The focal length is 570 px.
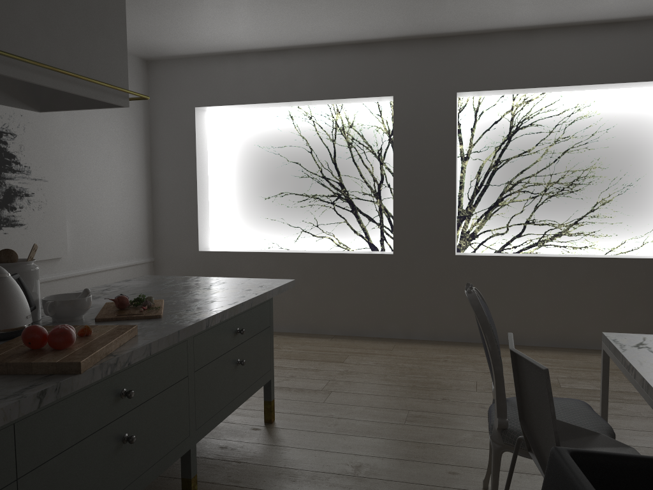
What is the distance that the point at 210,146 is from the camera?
5.37m

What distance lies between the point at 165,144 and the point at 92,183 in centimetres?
90

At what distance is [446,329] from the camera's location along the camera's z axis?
4519mm

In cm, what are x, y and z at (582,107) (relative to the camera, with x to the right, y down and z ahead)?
(204, -109, 451)

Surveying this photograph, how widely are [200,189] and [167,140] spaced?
0.52 meters

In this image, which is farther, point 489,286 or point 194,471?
point 489,286

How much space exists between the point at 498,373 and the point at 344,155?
11.3 feet

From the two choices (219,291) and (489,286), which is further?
(489,286)

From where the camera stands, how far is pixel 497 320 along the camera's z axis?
441cm

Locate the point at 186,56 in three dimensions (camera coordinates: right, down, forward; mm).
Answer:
(-1206, -1624, 4874)

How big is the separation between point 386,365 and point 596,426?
81.2 inches

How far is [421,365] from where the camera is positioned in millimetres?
3842

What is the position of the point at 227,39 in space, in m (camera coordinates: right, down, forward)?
(-0.76, -1.59, 4.37)

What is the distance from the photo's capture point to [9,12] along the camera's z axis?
1586 millimetres

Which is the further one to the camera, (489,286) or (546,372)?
(489,286)

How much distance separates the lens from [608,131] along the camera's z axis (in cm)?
447

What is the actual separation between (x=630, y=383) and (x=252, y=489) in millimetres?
2463

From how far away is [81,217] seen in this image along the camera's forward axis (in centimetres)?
421

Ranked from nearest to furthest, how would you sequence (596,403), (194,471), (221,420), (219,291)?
(194,471)
(221,420)
(219,291)
(596,403)

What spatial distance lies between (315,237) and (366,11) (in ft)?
6.82

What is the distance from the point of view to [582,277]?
4.23m

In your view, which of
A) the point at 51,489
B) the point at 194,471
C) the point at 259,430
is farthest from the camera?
the point at 259,430

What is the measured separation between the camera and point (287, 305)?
4.86 meters
